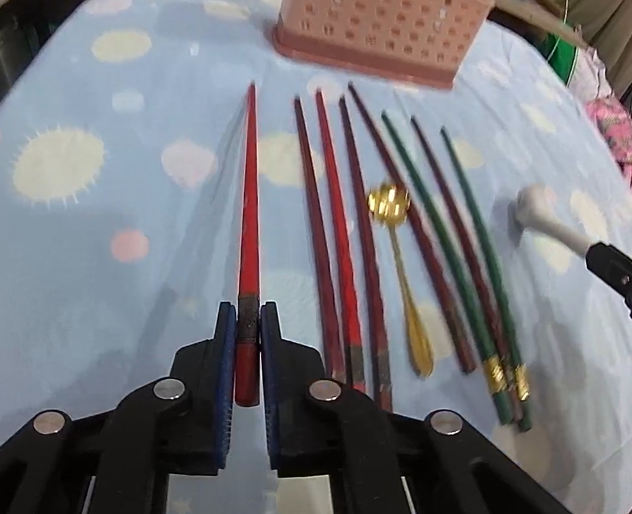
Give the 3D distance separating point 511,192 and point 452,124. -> The distance is about 7.9 centimetres.
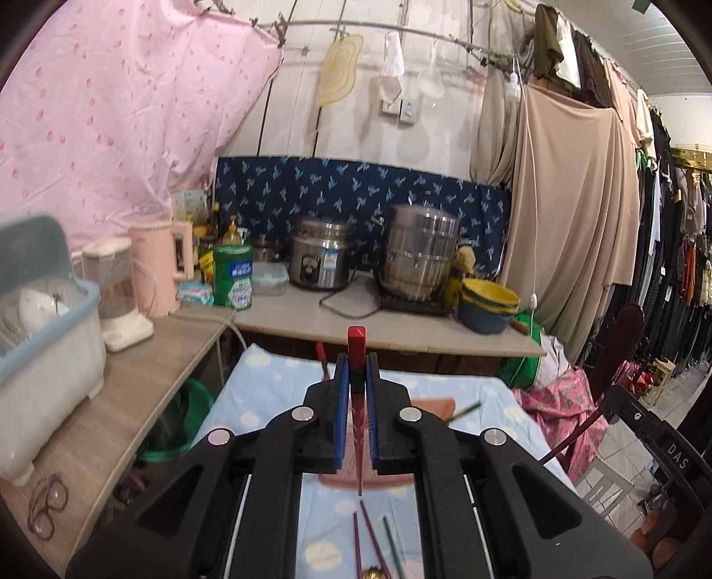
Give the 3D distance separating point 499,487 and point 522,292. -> The distance is about 137.6 centimetres.
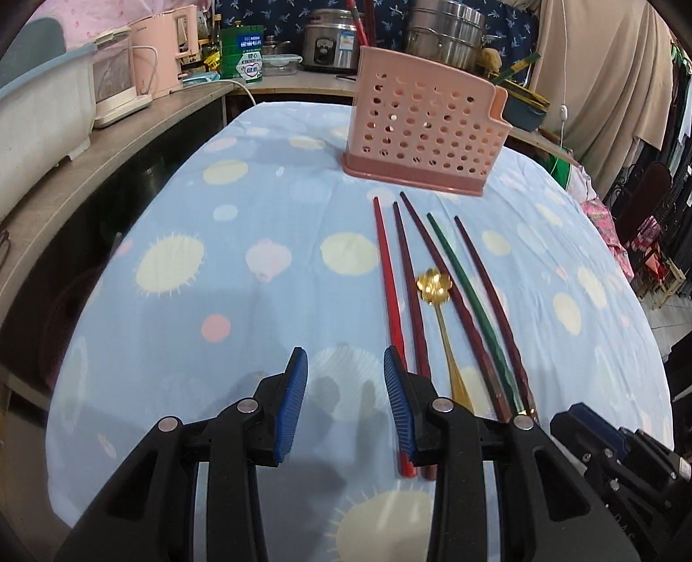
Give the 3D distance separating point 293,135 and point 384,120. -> The distance is about 15.9 centimetres.
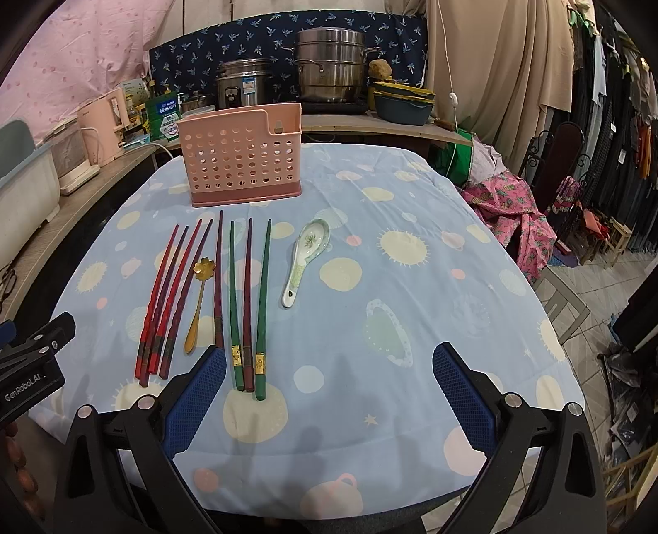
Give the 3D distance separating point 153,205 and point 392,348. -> The distance is about 45.2 centimetres.
